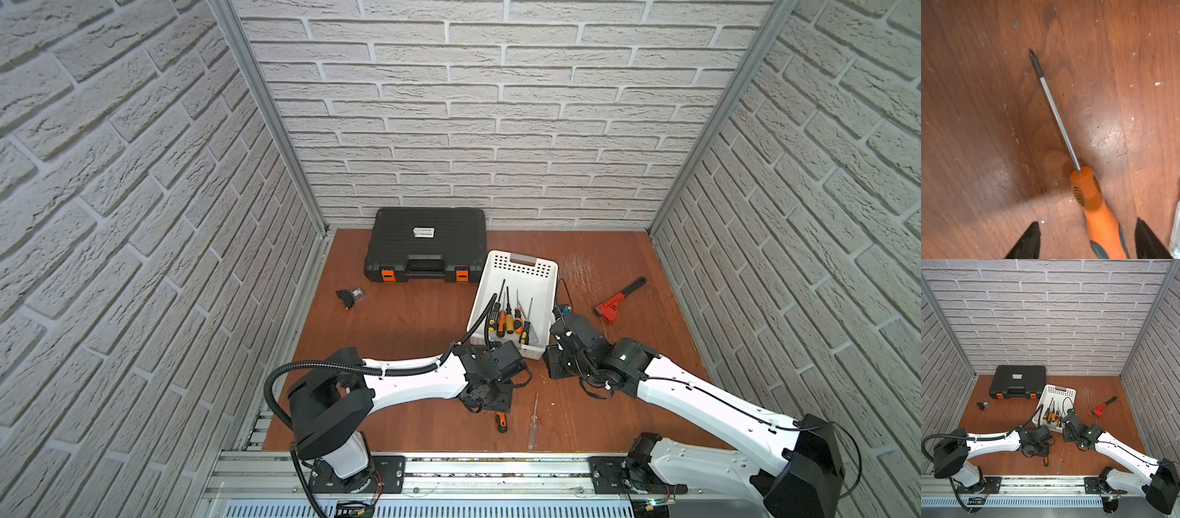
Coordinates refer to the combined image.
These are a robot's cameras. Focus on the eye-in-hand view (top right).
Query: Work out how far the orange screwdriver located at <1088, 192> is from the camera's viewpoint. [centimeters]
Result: 11.0 centimeters
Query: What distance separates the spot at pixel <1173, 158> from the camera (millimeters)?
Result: 120 millimeters
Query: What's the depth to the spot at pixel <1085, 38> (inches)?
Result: 3.9 inches
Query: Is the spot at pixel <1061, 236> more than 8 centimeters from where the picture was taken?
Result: yes
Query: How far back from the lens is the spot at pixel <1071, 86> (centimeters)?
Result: 10.5 centimeters
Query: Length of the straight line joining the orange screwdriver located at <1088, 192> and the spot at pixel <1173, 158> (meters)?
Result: 0.078 meters
